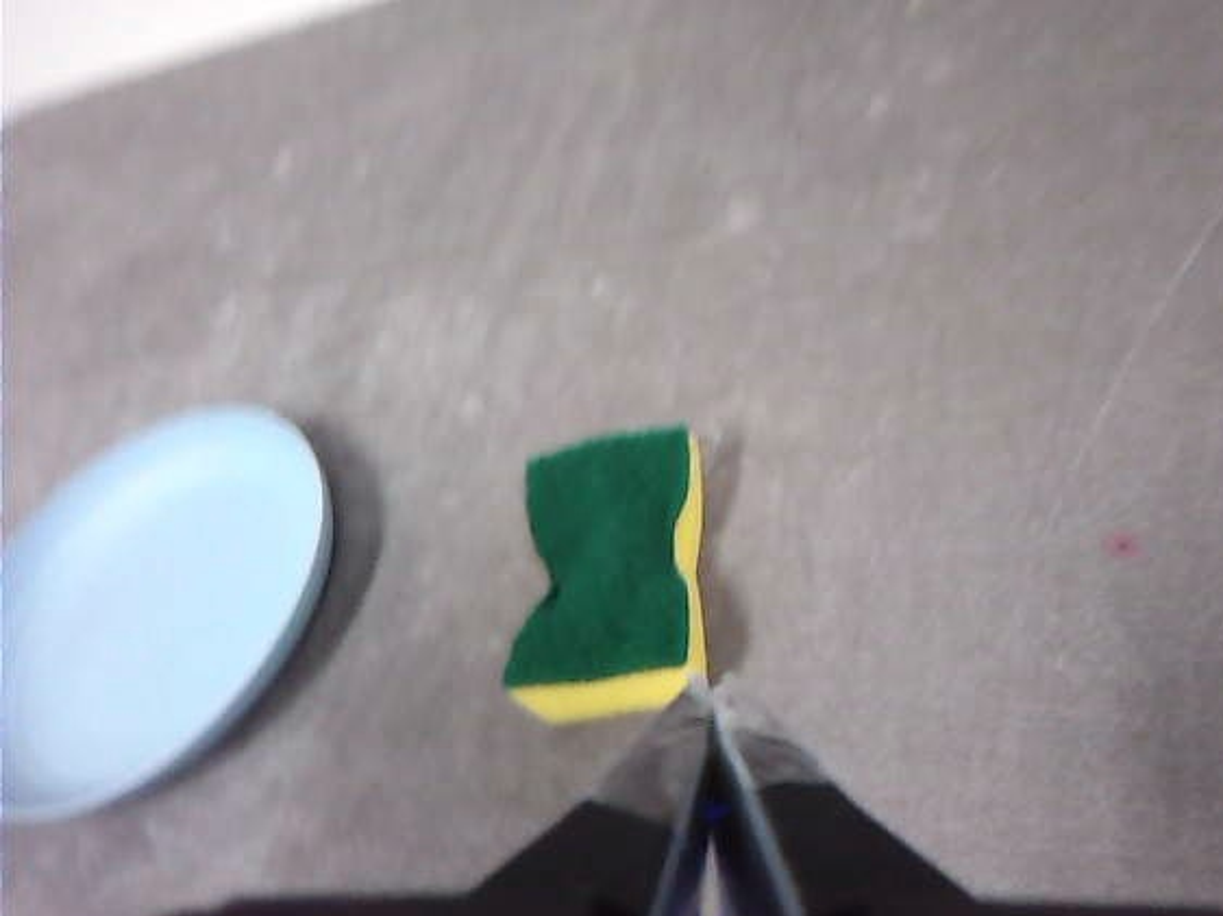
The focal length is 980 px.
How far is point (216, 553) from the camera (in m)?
0.45
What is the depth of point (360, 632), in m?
0.40
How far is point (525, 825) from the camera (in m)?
0.33
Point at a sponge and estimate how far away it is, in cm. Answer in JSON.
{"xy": [612, 642], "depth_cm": 32.2}
